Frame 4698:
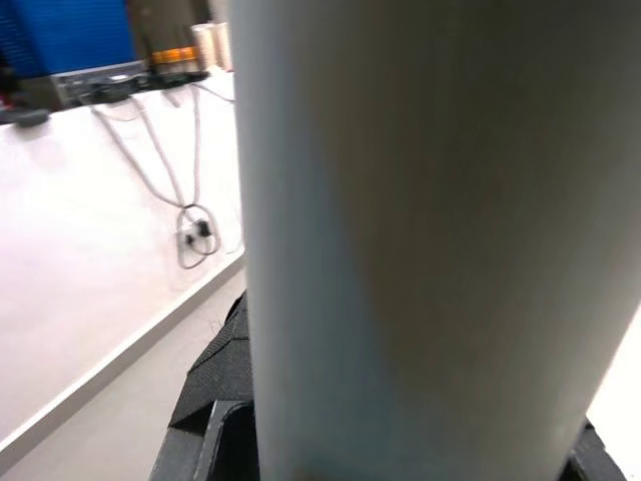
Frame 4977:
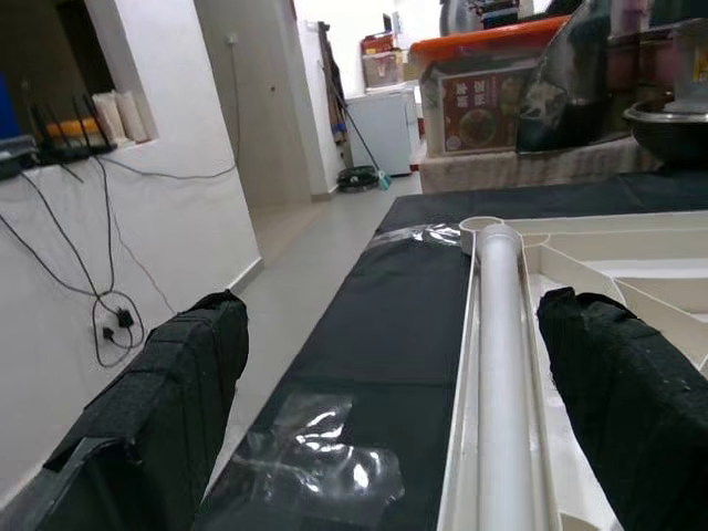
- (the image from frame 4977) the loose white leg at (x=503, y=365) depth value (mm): 281
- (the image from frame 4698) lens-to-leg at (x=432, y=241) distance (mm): 45
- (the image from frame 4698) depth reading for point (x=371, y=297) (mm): 47
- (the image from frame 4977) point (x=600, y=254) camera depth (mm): 429
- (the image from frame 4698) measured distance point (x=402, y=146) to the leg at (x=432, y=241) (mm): 11
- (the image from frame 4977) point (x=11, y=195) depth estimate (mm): 1144
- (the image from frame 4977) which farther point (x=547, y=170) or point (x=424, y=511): point (x=547, y=170)
